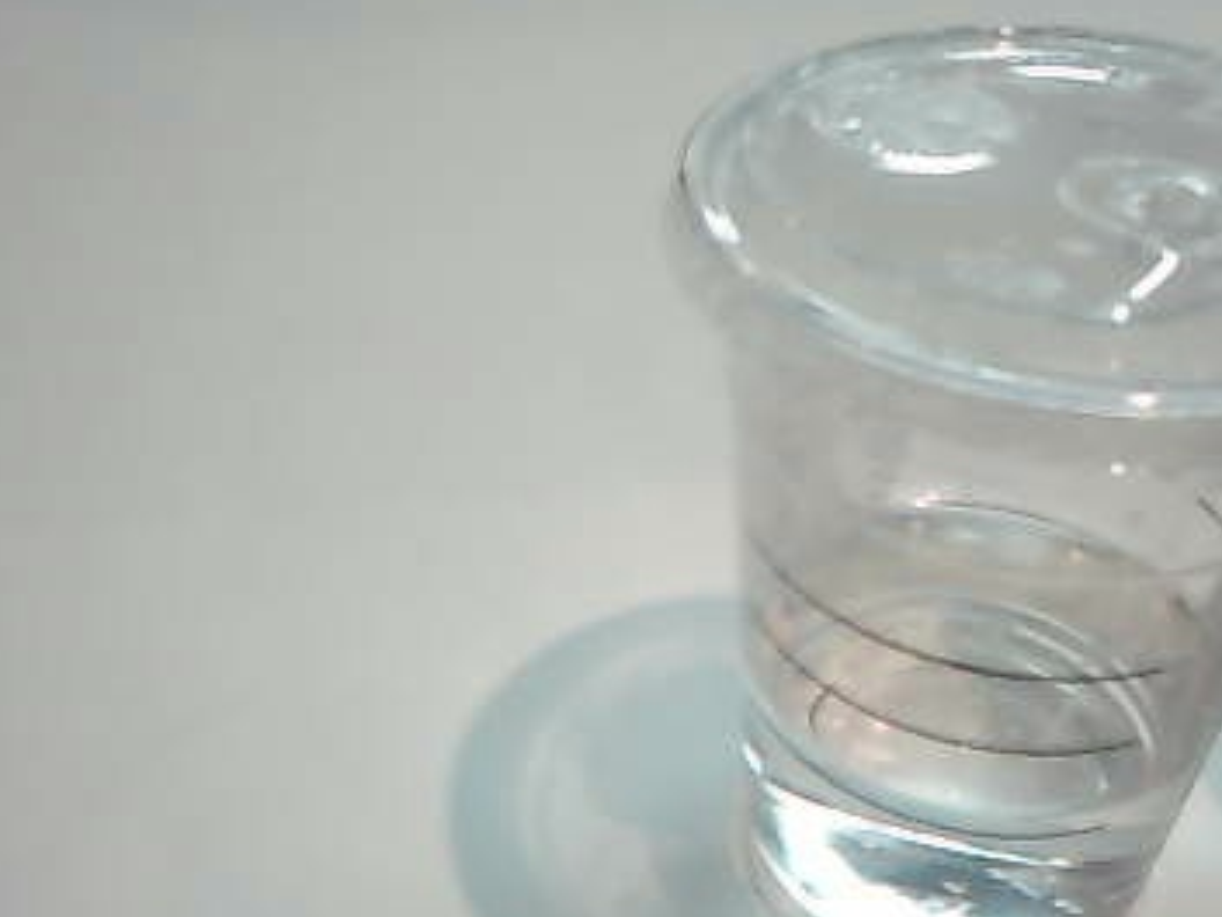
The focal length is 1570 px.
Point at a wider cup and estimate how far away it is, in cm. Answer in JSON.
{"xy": [1057, 515], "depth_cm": 17.7}
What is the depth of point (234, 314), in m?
0.403
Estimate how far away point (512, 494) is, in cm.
34.6
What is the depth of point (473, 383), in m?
0.381
